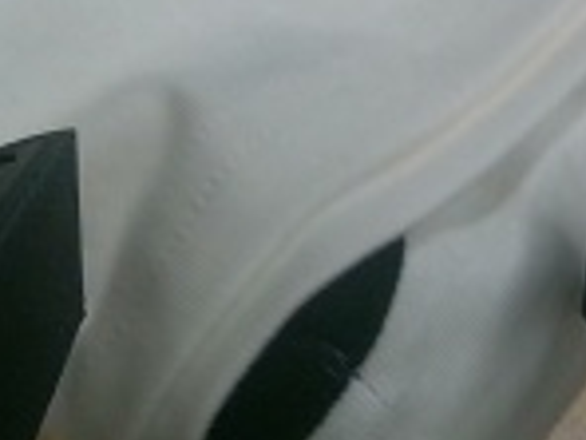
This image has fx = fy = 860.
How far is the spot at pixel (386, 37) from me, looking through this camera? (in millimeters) Approximately 107mm.
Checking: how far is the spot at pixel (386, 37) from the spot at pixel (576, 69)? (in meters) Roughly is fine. About 0.02m, straight-line.
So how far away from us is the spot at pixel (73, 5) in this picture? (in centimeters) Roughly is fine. Depth: 10cm.
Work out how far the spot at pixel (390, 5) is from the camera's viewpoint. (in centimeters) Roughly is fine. Around 11cm.
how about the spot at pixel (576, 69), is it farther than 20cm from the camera nope
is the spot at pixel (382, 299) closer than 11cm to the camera yep
